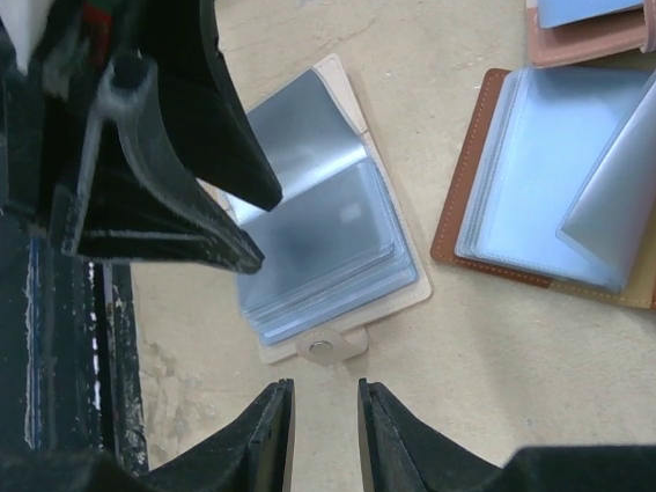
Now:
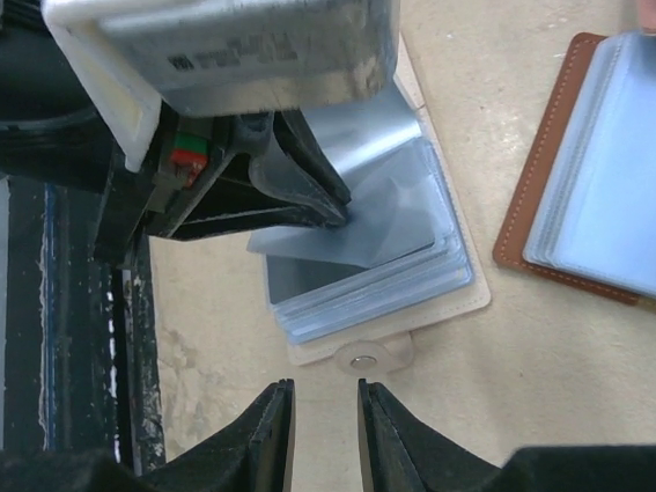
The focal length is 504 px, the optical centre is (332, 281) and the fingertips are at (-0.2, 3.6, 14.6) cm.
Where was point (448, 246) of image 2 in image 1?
[394, 250]
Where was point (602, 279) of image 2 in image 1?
[519, 266]
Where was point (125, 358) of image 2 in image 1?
[108, 374]
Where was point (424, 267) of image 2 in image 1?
[375, 270]
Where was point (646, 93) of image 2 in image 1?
[541, 113]
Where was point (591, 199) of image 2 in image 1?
[504, 200]
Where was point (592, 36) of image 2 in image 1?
[501, 71]
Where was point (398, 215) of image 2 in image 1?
[350, 226]
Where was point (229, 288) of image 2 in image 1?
[204, 301]
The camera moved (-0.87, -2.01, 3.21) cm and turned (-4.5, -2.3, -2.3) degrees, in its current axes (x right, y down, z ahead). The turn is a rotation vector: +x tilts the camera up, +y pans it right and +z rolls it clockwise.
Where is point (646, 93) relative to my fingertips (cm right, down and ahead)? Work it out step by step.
Match in image 1: (541, 113)
Lens distortion: small
Without the rotation = (541, 113) rotated by (4.5, 2.3, 2.3) degrees = (580, 74)
Parallax in x = 580 − 646 = -66 px
Pixels from centre = 580 − 332 = 248 px
Depth = (focal length × move right − pixels from centre × move ahead) / parallax = (504 × (-0.87) − 248 × 3.21) / (-66) = (-438.48 − 796.08) / (-66) = -1234.56 / (-66) = 18.7 cm
Right of the camera = (x − centre x) × depth / focal length = (646 − 332) × 18.7 / 504 = 11.7 cm
Down from the camera = (y − centre y) × depth / focal length = (93 − 281) × 18.7 / 504 = -7.0 cm
From the fingertips = (right, down, depth) − fingertips = (11.7, -7.0, 18.7) − (-0.2, 3.6, 14.6) = (11.9, -10.6, 4.1) cm
Is that point where the fingertips would close? no
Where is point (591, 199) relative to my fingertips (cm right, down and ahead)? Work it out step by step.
Match in image 1: (504, 200)
Lens distortion: small
Without the rotation = (504, 200) rotated by (4.5, 2.3, 2.3) degrees = (534, 165)
Parallax in x = 534 − 591 = -57 px
Pixels from centre = 534 − 332 = 202 px
Depth = (focal length × move right − pixels from centre × move ahead) / parallax = (504 × (-0.87) − 202 × 3.21) / (-57) = (-438.48 − 648.42) / (-57) = -1086.9 / (-57) = 19.1 cm
Right of the camera = (x − centre x) × depth / focal length = (591 − 332) × 19.1 / 504 = 9.8 cm
Down from the camera = (y − centre y) × depth / focal length = (199 − 281) × 19.1 / 504 = -3.1 cm
From the fingertips = (right, down, depth) − fingertips = (9.8, -3.1, 19.1) − (-0.2, 3.6, 14.6) = (10.0, -6.7, 4.5) cm
Is that point where the fingertips would close? no
